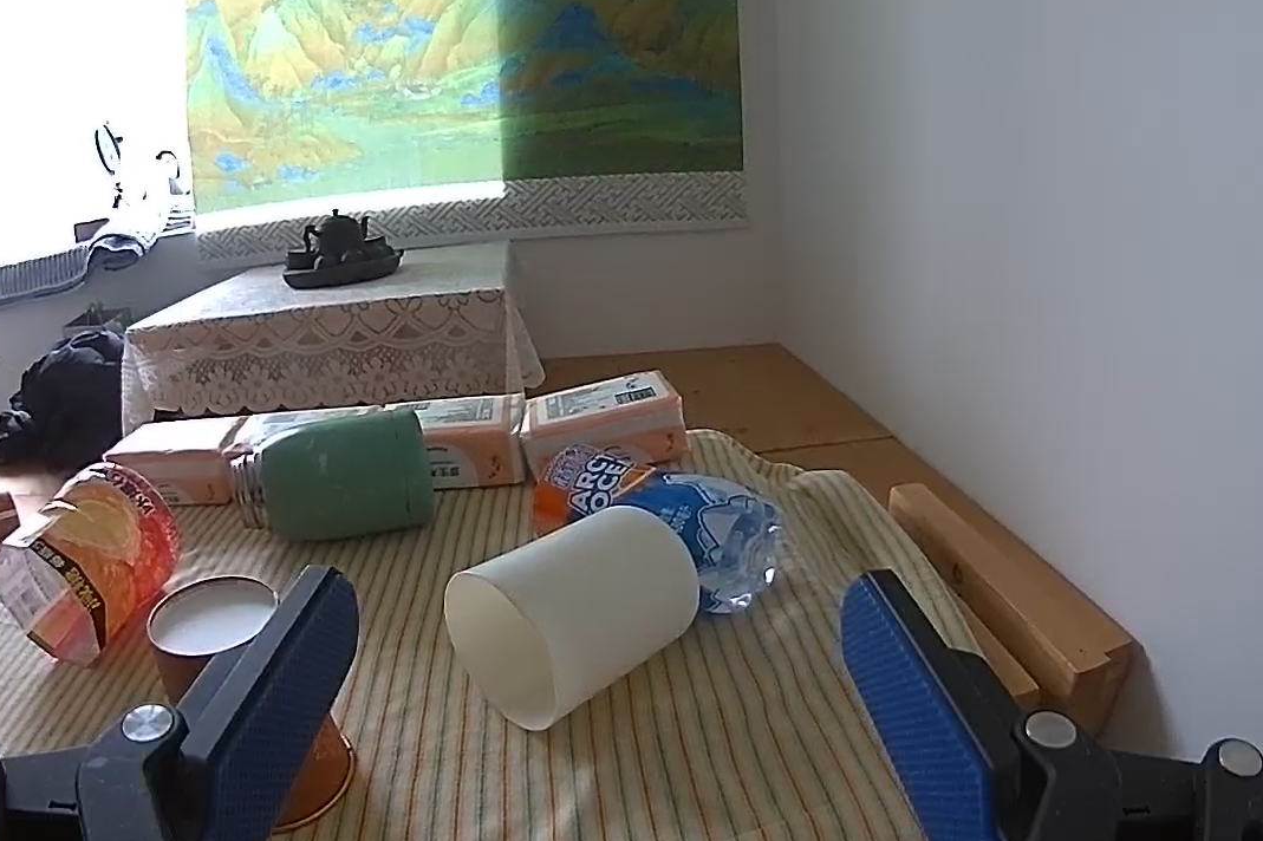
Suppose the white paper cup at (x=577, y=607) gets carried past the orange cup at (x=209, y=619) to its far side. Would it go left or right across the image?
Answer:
Left.
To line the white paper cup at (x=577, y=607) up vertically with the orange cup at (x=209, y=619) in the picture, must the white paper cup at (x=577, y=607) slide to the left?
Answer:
Yes.
